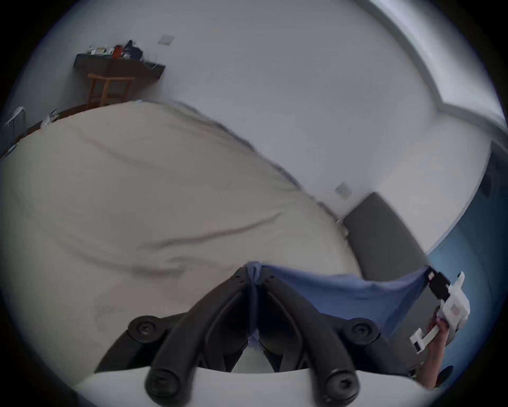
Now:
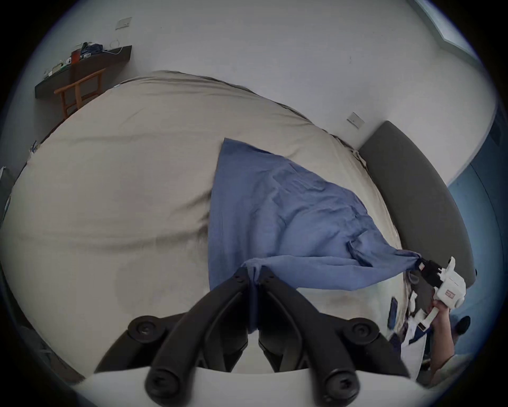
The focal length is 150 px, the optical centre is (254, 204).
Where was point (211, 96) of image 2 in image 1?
[213, 144]
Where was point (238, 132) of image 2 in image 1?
[226, 186]
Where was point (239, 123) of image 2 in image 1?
[230, 177]
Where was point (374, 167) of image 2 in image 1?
[356, 237]
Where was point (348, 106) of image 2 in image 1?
[339, 176]
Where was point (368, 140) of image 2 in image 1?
[353, 210]
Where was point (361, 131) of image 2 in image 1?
[348, 201]
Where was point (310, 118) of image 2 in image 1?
[301, 183]
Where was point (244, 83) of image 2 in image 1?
[248, 138]
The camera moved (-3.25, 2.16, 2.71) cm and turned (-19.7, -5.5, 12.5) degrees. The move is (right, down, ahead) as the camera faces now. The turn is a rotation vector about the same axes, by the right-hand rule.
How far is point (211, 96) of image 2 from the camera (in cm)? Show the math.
Same point in image 1: (213, 144)
Lens distortion: too large to triangulate
Depth by eye ≈ 62.4 cm
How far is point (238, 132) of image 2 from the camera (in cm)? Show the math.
Same point in image 1: (226, 186)
Lens distortion: too large to triangulate
Depth by eye ≈ 51.0 cm
